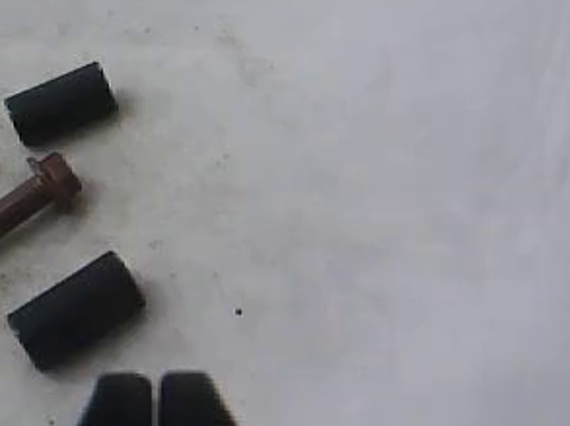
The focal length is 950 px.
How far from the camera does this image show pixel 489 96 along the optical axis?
11.45 inches

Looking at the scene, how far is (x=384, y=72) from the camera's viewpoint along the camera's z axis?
30.6 cm

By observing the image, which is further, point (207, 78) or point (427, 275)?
point (207, 78)

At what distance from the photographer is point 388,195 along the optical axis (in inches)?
10.78

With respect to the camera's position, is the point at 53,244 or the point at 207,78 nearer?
the point at 53,244

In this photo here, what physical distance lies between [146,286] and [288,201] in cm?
4.8

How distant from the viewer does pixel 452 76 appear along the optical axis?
0.982 feet

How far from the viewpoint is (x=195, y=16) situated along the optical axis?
0.344m

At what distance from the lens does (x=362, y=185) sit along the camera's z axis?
278mm

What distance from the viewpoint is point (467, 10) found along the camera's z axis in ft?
1.040

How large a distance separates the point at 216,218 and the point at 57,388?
0.220 feet

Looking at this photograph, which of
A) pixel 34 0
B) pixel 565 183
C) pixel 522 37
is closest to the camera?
pixel 565 183

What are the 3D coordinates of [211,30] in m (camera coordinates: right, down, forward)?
(-0.026, -0.065, 0.337)

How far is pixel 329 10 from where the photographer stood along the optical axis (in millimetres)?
331

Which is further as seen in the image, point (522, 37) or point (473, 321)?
point (522, 37)

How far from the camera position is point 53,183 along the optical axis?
285 millimetres

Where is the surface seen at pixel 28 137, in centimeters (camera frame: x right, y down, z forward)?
(-8.5, -2.5, 30.9)

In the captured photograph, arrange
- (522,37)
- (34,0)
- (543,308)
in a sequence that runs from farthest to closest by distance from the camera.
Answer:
(34,0), (522,37), (543,308)

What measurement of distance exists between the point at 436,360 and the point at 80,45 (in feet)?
0.598

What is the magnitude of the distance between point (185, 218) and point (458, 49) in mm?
101

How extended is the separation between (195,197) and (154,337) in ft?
0.163

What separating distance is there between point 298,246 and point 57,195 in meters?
0.077

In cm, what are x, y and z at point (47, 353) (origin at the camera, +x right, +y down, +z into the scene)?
(-6.3, 3.7, 25.0)
